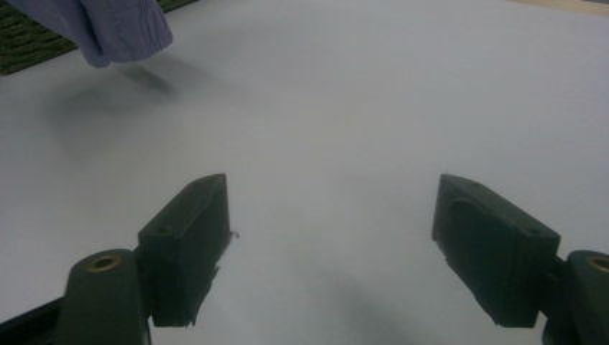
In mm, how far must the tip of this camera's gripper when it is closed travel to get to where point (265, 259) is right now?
67

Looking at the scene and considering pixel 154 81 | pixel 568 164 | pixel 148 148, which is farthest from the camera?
pixel 154 81

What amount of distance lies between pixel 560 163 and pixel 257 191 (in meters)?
0.181

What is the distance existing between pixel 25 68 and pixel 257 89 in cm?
27.4

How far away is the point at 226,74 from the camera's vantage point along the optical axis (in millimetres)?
288

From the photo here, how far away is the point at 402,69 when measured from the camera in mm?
266

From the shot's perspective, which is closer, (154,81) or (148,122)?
(148,122)

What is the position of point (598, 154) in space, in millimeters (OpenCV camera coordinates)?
(176, -11, 186)

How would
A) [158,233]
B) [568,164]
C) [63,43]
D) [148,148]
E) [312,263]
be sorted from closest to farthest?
[158,233]
[312,263]
[568,164]
[148,148]
[63,43]

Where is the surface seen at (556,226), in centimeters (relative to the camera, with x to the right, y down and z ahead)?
(12.8, 2.7, 15.7)

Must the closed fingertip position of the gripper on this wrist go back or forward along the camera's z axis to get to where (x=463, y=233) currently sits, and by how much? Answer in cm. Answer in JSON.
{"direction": "back", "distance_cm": 3.0}

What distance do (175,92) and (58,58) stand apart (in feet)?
0.613

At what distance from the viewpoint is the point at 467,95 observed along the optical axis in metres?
0.234

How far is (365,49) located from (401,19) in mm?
76

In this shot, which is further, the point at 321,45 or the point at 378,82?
the point at 321,45

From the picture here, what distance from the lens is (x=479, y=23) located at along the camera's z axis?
1.022 feet

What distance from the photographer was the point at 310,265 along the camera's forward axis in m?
0.155

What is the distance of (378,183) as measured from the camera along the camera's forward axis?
0.611ft

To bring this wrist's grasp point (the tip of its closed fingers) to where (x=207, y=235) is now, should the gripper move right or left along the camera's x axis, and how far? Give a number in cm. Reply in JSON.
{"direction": "left", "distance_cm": 3.4}

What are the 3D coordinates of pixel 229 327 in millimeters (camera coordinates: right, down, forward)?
(-33, 69, 138)

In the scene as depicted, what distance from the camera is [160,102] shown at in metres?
0.265

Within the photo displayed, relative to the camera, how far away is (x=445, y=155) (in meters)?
0.196

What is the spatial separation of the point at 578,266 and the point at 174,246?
0.267 ft

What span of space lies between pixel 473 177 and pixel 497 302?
127 mm

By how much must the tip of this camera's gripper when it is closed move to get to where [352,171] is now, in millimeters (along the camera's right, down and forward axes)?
(21, -7, 81)

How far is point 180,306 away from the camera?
0.069 metres

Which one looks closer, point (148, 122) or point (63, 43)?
point (148, 122)
